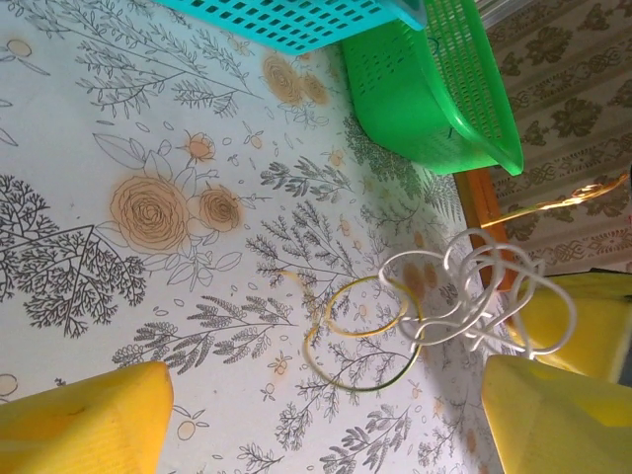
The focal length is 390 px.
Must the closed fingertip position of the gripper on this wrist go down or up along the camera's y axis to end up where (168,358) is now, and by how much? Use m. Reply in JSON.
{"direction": "down", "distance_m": 0.022}

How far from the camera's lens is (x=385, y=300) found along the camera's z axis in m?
0.33

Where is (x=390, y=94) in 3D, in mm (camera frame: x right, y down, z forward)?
(63, -127, 340)

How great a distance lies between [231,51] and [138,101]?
0.10 meters

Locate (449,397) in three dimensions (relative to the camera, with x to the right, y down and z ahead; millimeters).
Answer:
(123, 151, 361)

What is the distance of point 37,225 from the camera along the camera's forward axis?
0.500 ft

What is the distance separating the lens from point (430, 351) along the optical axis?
0.36 meters

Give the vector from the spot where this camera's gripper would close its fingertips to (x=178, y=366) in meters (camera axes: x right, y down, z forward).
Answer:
(-0.068, 0.026, 0.085)

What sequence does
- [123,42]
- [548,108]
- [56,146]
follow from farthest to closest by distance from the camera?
[548,108]
[123,42]
[56,146]

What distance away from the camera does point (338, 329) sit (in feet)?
0.89

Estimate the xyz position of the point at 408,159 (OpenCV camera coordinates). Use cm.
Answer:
(10.5, -9.2, 45.3)

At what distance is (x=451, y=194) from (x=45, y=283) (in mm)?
488

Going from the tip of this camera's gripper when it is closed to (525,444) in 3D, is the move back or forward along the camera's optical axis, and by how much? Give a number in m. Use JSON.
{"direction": "back", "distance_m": 0.018}

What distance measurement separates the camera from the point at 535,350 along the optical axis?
145mm

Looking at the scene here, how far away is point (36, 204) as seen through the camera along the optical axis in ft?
0.51

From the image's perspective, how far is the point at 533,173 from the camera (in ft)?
2.22

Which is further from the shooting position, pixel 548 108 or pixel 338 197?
pixel 548 108

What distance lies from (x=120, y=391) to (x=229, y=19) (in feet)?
0.82

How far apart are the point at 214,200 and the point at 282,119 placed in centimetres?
10.4

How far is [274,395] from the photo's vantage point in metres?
0.21

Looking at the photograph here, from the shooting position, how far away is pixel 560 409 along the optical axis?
0.07 metres

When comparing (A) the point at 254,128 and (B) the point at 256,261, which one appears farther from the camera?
(A) the point at 254,128

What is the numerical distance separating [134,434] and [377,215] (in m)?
0.30

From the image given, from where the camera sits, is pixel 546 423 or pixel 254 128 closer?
pixel 546 423

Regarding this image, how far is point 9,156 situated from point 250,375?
0.15 metres

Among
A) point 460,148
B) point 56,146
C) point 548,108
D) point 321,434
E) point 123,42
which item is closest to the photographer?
point 56,146

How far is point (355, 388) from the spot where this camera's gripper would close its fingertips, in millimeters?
188
